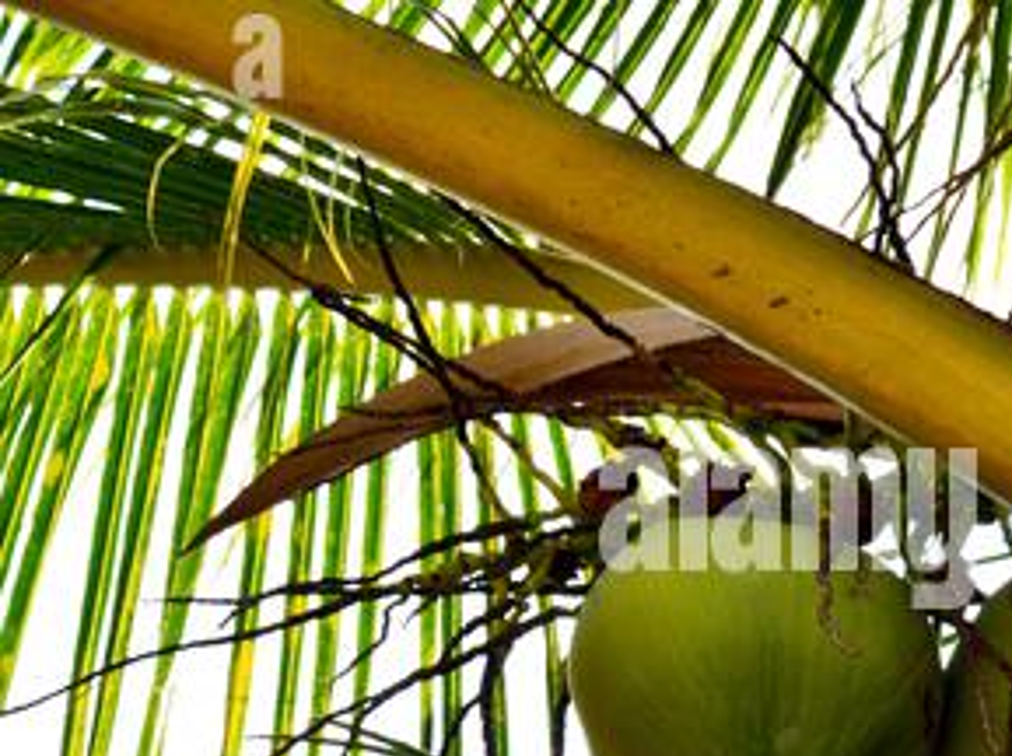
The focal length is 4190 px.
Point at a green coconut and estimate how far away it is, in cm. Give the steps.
Position in the image: (751, 701)
Endpoints: (572, 680), (922, 722)
Span in pixels = sqrt((922 - 572)^2 + (722 - 680)^2) = 353 px
Actual span ≈ 19.6 cm
Depth = focal length * actual span / span in pixels = 4190 * 19.6 / 353 = 232.6 cm
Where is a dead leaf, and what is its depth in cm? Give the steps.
Position in the image: (537, 393)
Endpoints: (194, 540), (775, 365)
Span in pixels = sqrt((775 - 194)^2 + (540 - 365)^2) = 607 px
Actual span ≈ 36.3 cm
Depth = focal length * actual span / span in pixels = 4190 * 36.3 / 607 = 250.6 cm
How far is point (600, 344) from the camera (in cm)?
249.9
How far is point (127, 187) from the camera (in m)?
3.260
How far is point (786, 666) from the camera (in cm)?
232.1
